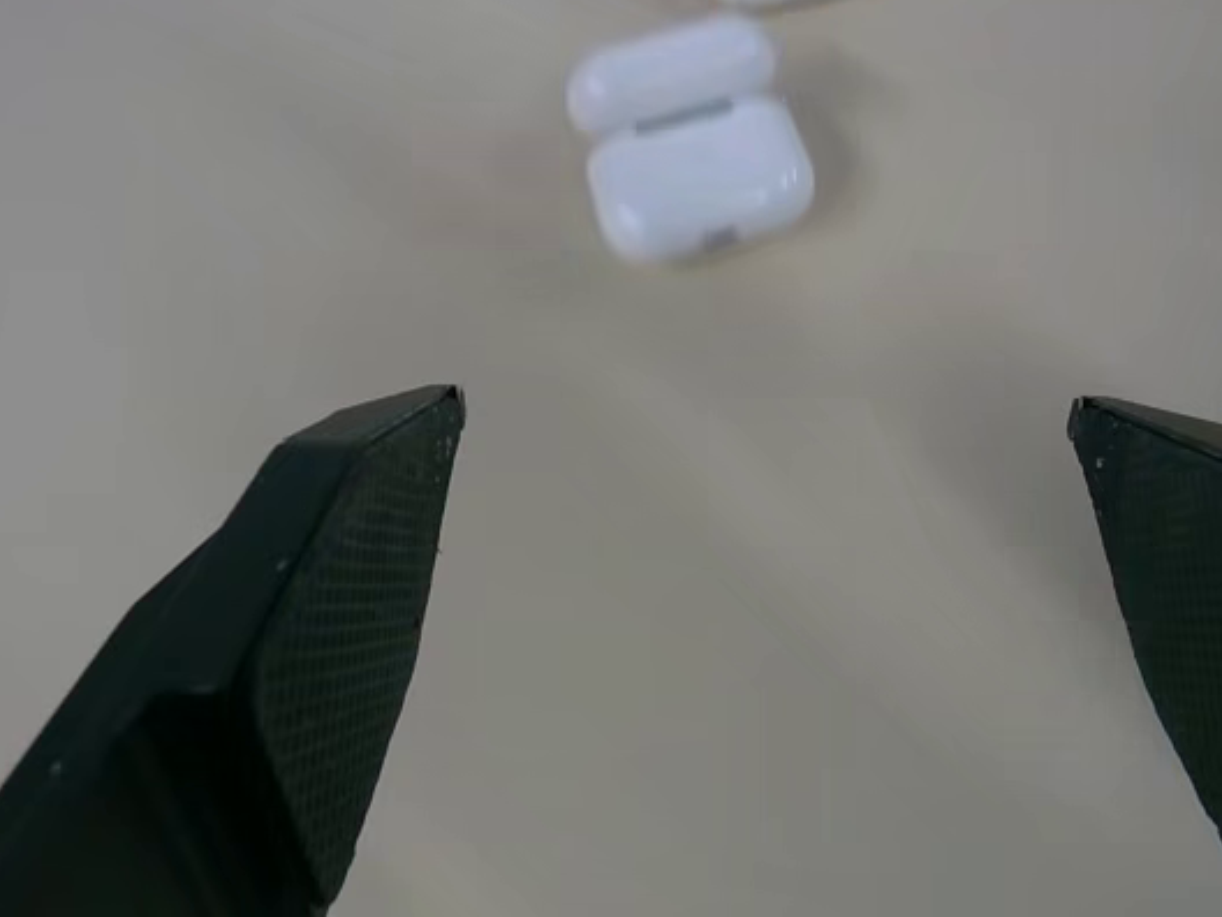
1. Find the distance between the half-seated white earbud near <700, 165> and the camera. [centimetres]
About 20.7 centimetres
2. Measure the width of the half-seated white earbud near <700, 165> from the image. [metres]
About 0.049 metres
